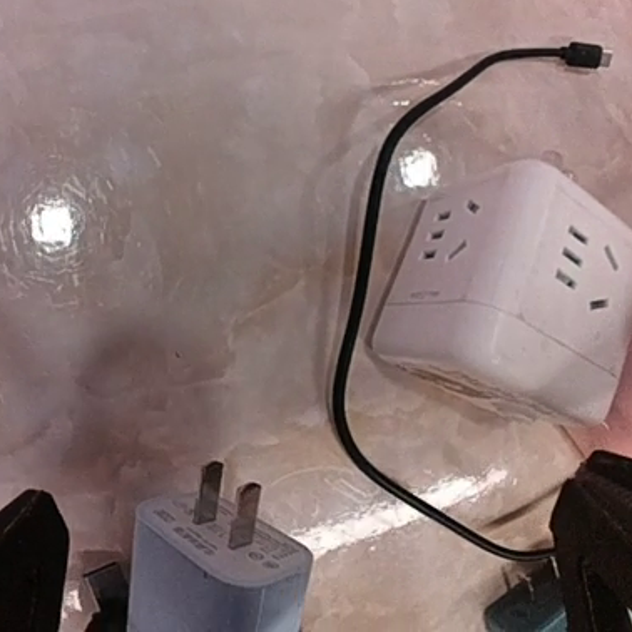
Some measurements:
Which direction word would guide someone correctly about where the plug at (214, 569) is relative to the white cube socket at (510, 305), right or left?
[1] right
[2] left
2
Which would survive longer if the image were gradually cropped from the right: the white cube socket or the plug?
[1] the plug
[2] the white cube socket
1
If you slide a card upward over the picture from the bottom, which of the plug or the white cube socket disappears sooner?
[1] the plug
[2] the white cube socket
1
